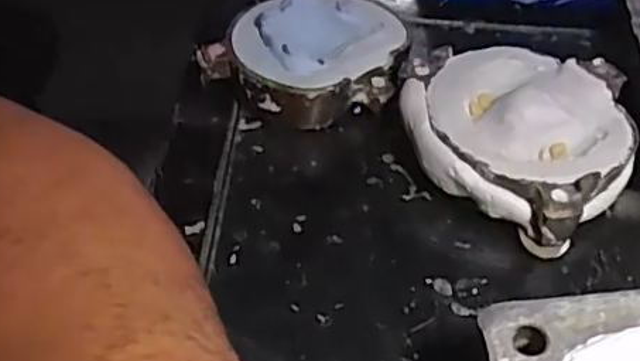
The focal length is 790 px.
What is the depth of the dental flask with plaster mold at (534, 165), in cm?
38.2
